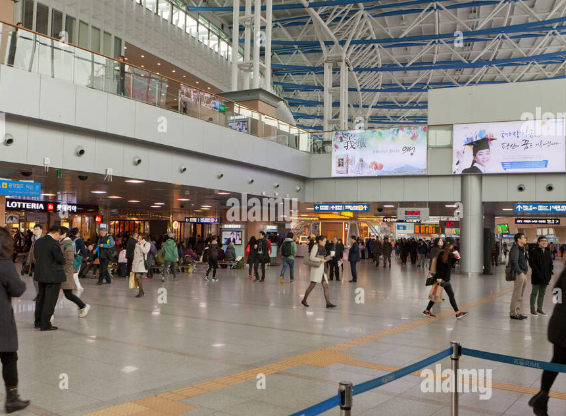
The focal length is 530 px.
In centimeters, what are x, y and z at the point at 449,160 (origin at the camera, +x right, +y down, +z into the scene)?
(843, -235, 2752)

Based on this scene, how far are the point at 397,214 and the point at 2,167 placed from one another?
2234cm

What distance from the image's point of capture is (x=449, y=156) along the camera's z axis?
27.5m

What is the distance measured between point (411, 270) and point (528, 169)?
9051 millimetres

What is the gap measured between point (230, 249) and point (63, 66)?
12.7 meters

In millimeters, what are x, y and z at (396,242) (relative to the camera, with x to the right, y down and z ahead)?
(12814, 3981, 60404)

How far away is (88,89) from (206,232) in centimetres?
2655

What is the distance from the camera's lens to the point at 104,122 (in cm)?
1682

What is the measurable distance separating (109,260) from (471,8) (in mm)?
37010

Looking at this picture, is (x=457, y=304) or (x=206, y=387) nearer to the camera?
(x=206, y=387)

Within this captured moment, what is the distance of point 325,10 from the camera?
4236 centimetres

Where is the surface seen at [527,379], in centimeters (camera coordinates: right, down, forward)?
(299, 211, 649)

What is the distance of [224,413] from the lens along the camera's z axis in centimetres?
495

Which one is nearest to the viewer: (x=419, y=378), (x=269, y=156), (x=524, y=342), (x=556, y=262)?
(x=419, y=378)

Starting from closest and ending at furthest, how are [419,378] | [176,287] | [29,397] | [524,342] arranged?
[29,397] < [419,378] < [524,342] < [176,287]

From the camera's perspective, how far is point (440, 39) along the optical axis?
4487 cm

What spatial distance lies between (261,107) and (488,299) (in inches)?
681

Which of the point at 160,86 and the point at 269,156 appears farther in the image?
the point at 269,156

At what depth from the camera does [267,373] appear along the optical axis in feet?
21.4

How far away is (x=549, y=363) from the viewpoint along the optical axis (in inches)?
157

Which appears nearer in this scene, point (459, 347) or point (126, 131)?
point (459, 347)

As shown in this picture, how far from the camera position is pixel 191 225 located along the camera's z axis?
4143 cm

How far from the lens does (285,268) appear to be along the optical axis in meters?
26.5
